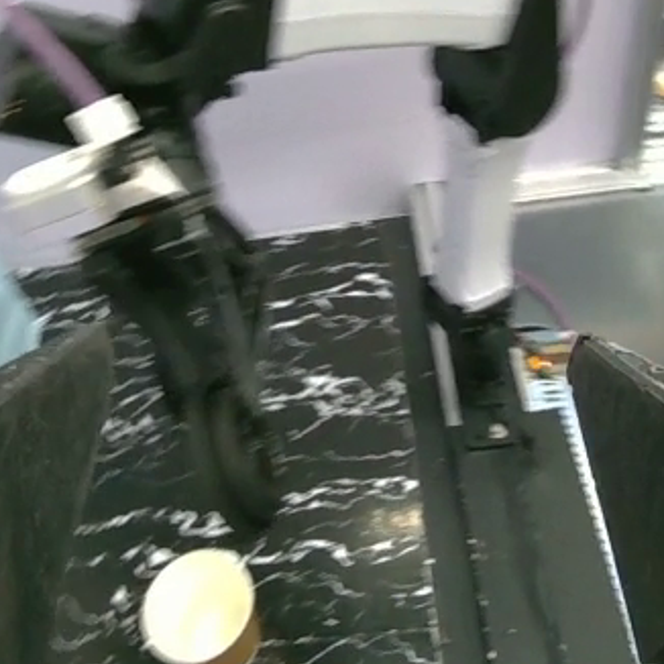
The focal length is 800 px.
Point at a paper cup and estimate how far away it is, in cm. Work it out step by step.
Position in the image: (200, 612)
Endpoints: (141, 615), (255, 615)
Span in the image = 255 - 141 = 114 px
Real span: about 9.3 cm
Distance from the camera = focal length * real span / span in the image = 800 * 9.3 / 114 = 65.3 cm
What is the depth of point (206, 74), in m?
0.435
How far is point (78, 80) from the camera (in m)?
0.394
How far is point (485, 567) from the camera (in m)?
0.721
